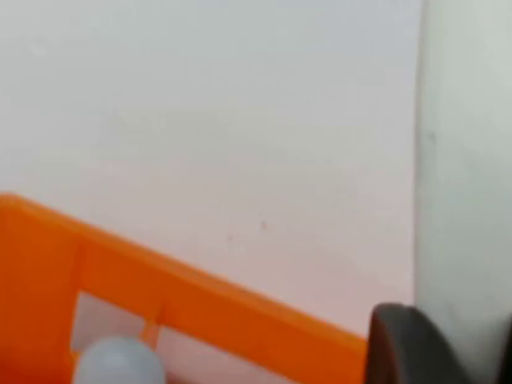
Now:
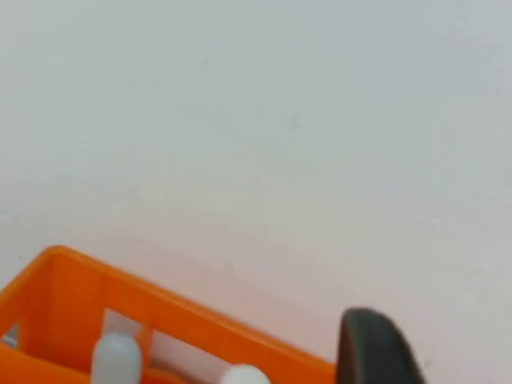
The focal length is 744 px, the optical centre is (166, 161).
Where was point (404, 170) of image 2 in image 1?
out of view
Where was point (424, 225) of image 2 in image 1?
out of view
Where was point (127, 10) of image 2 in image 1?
out of view
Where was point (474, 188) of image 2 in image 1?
out of view
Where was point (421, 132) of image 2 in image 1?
out of view
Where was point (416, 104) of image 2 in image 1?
out of view
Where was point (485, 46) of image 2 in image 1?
out of view
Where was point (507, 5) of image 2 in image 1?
out of view
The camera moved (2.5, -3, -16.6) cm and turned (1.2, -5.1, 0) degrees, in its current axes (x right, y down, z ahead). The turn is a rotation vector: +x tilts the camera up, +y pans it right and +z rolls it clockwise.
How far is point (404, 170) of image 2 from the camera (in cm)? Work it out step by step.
Match in image 1: out of view, so can't triangulate
Depth ≈ 36.1 cm
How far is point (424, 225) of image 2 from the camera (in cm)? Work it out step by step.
Match in image 1: out of view, so can't triangulate
Depth ≈ 37.0 cm
